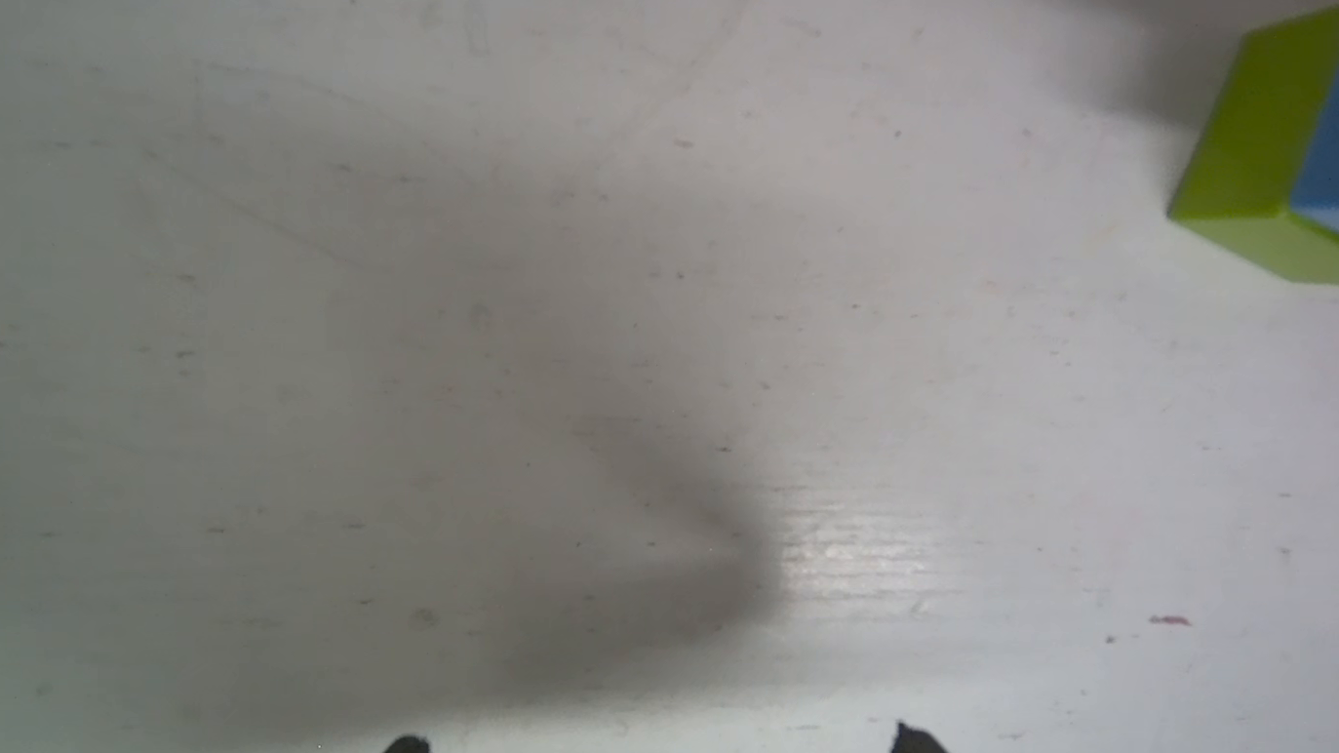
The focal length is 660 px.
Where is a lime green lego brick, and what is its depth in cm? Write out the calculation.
Position in the image: (1251, 151)
Opposite edges: (1246, 36), (1304, 282)
Size in the image = √((1304 - 1246)² + (282 - 36)²) = 253 px
Actual size ≈ 4.0 cm
Distance from the camera = focal length · actual size / size in the image = 660 · 4.0 / 253 = 10.4 cm
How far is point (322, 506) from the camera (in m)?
0.103
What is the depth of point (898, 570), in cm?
12.1
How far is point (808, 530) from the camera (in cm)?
11.7
